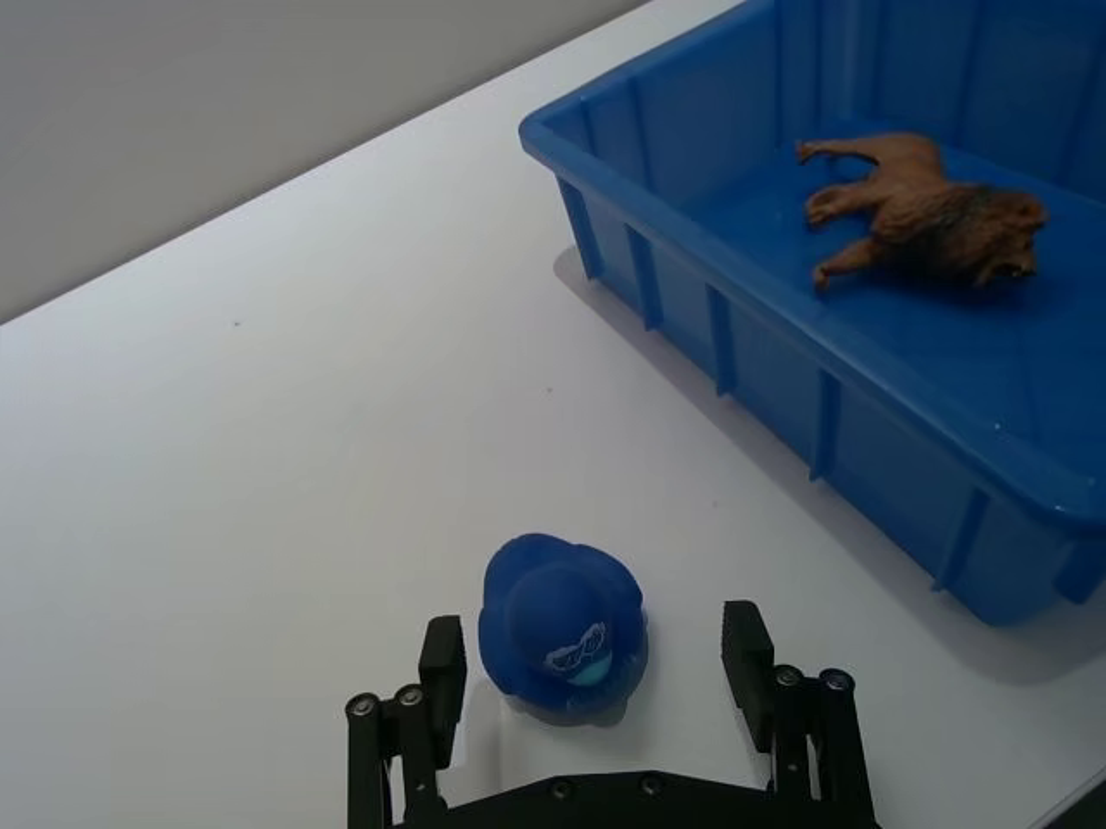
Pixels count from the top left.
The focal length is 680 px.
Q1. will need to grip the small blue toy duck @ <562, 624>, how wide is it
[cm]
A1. The small blue toy duck @ <562, 624> has a width of 4.3 cm.

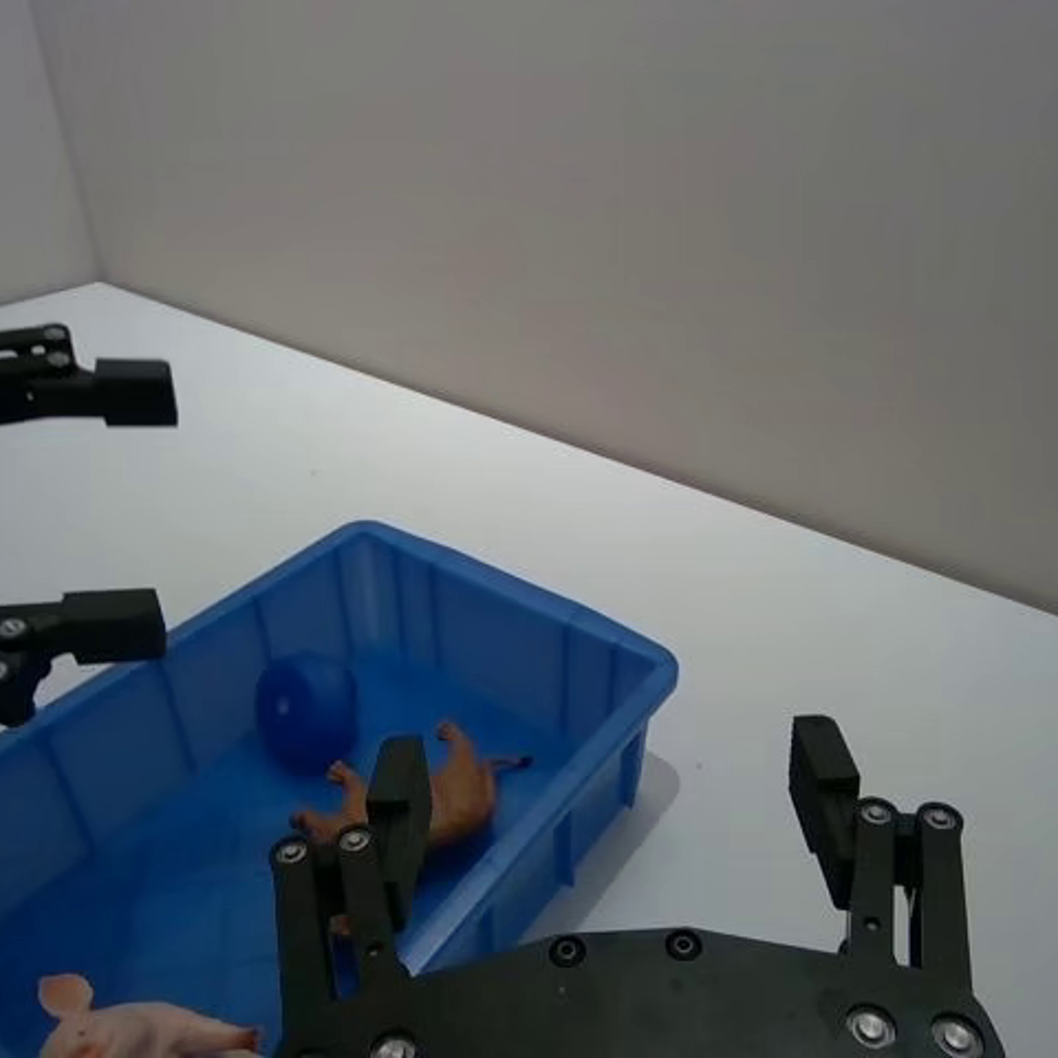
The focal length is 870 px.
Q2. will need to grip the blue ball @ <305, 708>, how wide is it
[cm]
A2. The blue ball @ <305, 708> has a width of 4.2 cm.

